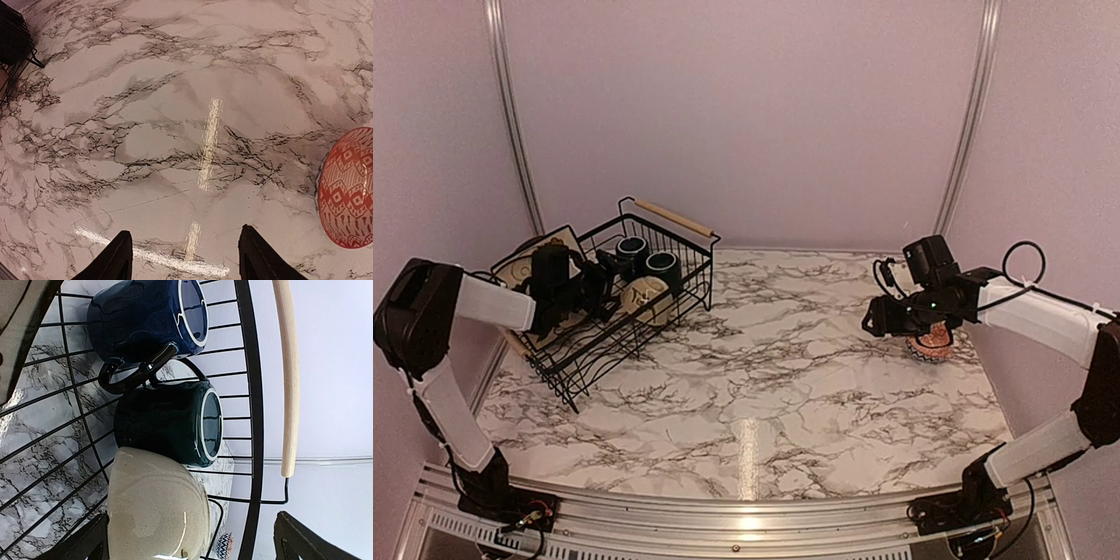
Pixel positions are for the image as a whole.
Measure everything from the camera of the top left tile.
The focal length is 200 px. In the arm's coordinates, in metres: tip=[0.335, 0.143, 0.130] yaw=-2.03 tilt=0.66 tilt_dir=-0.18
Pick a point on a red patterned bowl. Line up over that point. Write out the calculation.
Red patterned bowl: pixel (350, 186)
Spot straight below the gripper: (205, 205)
Offset right in the image ≈ 0.111 m
Offset up in the image ≈ 0.018 m
Image right, in the arm's axes = (cos(yaw), sin(yaw)) = (cos(-2.03), sin(-2.03)) = (-0.443, -0.896)
Image up, in the arm's axes = (-sin(yaw), cos(yaw)) = (0.896, -0.443)
Move = offset right × image right + offset up × image up = 0.111 × (-0.443, -0.896) + 0.018 × (0.896, -0.443) = (-0.033, -0.107) m
New position = tip + move = (0.335, 0.143) + (-0.033, -0.107) = (0.302, 0.036) m
Length of the move = √((-0.033)² + (-0.107)²) = 0.112 m
Lined up to begin with (within 0.02 m)? 0.112 ≥ 0.02, so no
